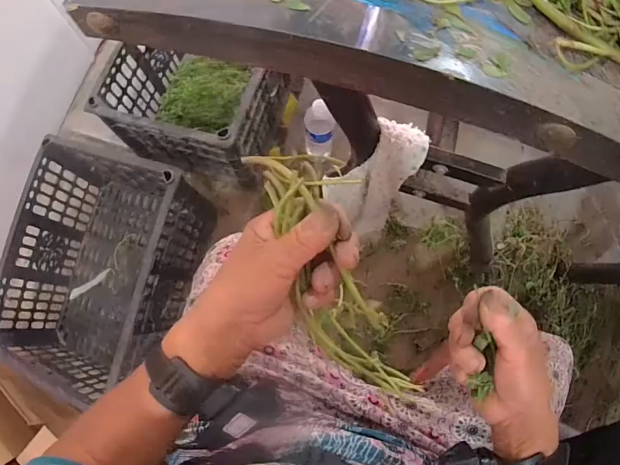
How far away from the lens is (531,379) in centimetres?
26.2

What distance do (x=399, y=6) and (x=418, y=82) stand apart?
0.052 meters

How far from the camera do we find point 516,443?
0.269m

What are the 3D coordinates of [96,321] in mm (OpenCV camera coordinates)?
(-524, 231, 931)

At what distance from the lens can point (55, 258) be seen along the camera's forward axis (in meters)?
0.862

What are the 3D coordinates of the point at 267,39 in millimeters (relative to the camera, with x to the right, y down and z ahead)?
(-25, -121, 241)

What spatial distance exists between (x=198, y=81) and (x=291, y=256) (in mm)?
855

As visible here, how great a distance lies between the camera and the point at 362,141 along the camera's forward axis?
20.11 inches

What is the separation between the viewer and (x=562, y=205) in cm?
97.2

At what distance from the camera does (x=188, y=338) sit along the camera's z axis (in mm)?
259

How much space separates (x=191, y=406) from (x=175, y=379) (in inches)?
1.07

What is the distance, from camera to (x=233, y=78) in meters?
0.973

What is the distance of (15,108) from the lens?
885 mm

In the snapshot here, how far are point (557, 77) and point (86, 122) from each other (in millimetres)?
1170

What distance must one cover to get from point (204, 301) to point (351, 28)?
0.194 m

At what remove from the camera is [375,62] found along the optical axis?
23.3 centimetres

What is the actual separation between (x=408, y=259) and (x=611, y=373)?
70.4 cm

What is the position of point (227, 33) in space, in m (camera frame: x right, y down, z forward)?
(-0.052, -0.128, 0.245)
